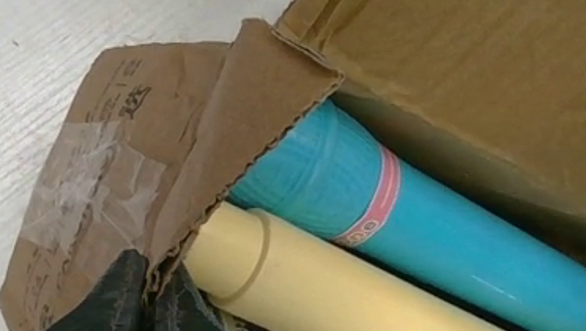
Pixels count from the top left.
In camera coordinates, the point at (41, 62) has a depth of 14 inches.
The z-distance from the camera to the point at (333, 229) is 9 inches.
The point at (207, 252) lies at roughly 8 inches from the camera.
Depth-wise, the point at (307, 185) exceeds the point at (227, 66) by 2 inches.
